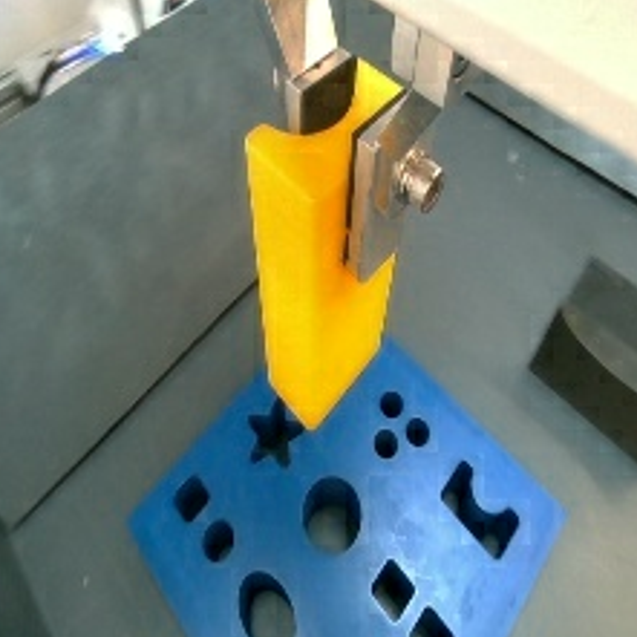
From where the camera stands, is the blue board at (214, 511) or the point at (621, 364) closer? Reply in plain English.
The closer one is the blue board at (214, 511).

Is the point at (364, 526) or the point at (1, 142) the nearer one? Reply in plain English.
It looks like the point at (364, 526) is nearer.

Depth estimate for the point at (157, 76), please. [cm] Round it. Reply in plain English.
Approximately 67 cm.

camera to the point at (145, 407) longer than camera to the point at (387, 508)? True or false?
True.

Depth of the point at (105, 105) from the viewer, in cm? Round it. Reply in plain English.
The point at (105, 105) sits about 64 cm away.

